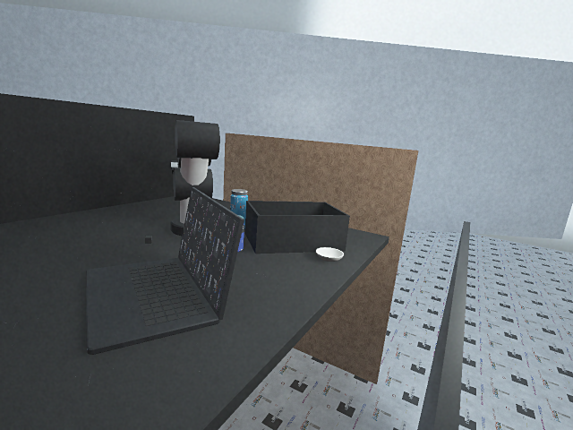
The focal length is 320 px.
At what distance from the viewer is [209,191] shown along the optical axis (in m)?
1.072

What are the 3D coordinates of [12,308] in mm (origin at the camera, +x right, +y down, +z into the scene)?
(-515, 176, 603)

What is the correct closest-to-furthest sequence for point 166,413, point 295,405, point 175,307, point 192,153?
point 166,413 → point 175,307 → point 192,153 → point 295,405

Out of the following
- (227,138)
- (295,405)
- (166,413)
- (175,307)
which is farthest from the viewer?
(227,138)

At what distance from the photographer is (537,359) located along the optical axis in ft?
6.672

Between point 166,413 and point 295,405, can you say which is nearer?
point 166,413

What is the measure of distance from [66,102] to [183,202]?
0.572 meters

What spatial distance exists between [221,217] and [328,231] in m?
0.458

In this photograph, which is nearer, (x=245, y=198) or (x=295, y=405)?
(x=245, y=198)

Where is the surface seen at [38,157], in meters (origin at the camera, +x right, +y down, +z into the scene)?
(-0.851, -0.198, 1.101)

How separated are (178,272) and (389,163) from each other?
42.83 inches

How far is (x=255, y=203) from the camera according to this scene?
113.0 centimetres

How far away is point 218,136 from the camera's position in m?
0.944

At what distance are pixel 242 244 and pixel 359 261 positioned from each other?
0.360 m

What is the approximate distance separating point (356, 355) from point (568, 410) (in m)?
1.097

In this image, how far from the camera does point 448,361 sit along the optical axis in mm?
385

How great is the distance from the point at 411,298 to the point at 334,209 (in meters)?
1.942

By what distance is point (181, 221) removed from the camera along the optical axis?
43.25 inches

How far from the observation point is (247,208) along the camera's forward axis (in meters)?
1.102

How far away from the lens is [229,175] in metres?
1.963

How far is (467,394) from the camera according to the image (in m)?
1.698

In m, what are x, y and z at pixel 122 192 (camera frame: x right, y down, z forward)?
(-0.714, -0.099, 1.396)

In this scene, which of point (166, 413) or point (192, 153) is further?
point (192, 153)
